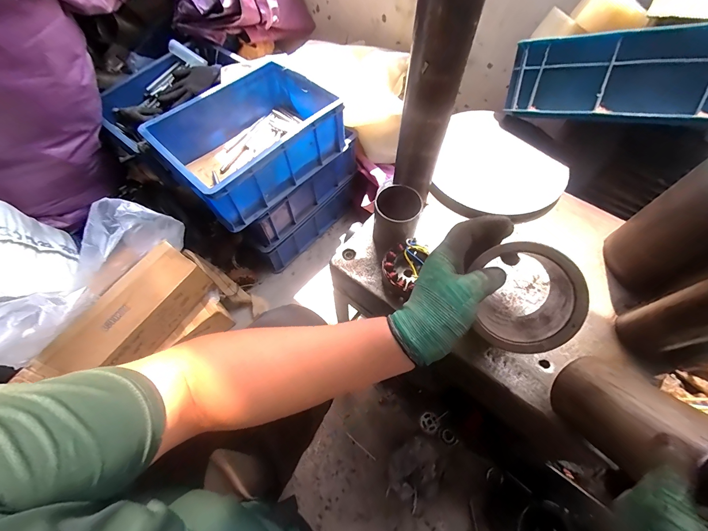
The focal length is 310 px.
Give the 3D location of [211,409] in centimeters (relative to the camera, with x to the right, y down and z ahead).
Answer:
(-14.6, 14.8, 31.5)

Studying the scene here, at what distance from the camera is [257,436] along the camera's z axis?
40.7cm

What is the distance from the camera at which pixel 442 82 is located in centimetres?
35.6

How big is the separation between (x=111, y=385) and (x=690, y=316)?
60.1 cm

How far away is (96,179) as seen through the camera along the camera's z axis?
83.2 cm

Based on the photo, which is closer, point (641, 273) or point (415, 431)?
point (641, 273)

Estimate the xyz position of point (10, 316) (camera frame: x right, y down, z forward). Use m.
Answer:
(-0.620, 0.091, 0.555)

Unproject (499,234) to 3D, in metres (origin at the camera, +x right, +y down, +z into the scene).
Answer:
(0.155, -0.033, 0.327)

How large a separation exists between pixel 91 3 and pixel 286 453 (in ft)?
2.940

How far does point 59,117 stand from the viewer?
64.6 centimetres

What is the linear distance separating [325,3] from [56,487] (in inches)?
50.70

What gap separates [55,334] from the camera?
0.596m

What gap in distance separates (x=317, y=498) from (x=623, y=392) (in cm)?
67.7

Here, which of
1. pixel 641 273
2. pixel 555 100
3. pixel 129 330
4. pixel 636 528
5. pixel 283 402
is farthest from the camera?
pixel 129 330

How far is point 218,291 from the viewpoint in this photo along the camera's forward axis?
84.8cm

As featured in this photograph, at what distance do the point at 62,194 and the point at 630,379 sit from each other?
47.49 inches

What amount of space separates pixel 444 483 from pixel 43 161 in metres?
1.167

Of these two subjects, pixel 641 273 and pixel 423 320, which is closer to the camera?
pixel 423 320

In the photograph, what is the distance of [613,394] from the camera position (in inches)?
12.25

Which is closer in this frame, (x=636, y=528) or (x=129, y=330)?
(x=636, y=528)

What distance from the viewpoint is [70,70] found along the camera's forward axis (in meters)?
0.626

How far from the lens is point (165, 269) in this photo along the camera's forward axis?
0.703 metres

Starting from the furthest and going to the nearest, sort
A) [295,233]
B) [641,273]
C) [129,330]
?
[295,233] > [129,330] > [641,273]
